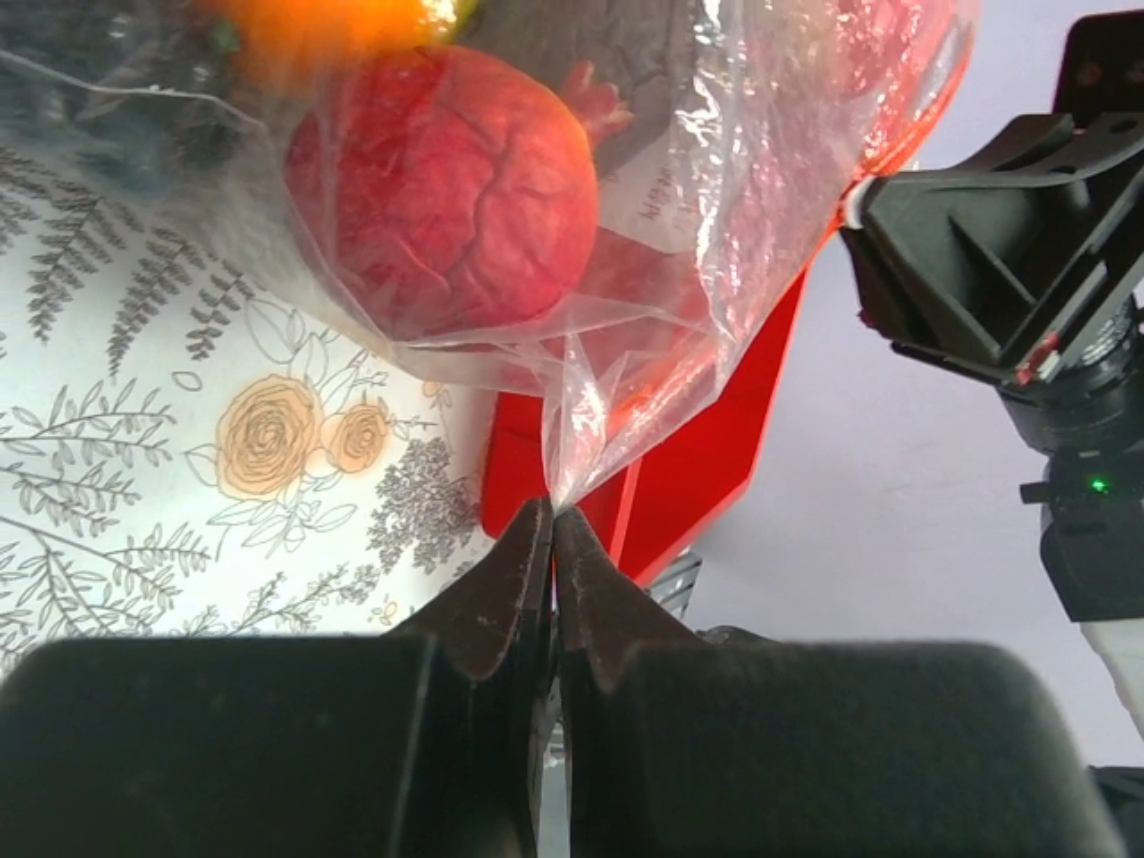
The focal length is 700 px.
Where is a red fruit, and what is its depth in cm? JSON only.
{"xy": [442, 177], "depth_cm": 13.4}
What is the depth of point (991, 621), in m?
0.72
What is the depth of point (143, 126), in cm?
15.0
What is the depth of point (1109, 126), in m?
0.24
